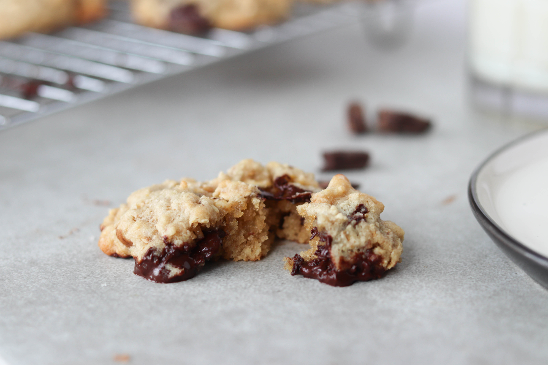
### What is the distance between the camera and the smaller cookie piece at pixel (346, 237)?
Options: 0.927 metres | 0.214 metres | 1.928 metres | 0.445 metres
0.214 metres

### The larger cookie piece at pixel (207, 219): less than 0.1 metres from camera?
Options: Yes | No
No

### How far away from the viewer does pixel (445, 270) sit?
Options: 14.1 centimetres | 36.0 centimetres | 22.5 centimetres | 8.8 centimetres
22.5 centimetres

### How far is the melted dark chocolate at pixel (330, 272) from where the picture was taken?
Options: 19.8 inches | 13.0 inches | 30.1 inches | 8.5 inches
8.5 inches

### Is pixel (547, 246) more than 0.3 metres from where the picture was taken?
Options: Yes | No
No

